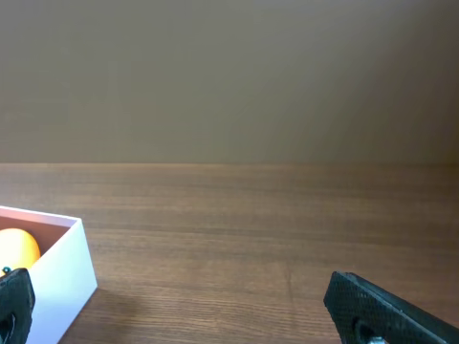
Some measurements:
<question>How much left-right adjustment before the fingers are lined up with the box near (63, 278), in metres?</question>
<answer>left: 0.116 metres</answer>
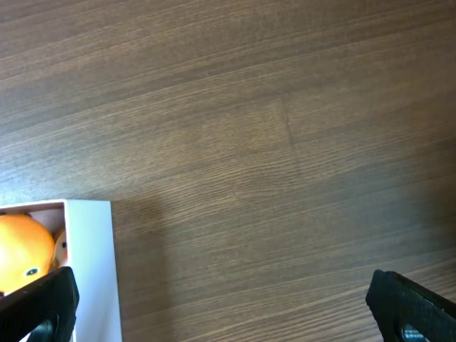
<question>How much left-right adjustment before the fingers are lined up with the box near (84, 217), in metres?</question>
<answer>left: 0.131 metres</answer>
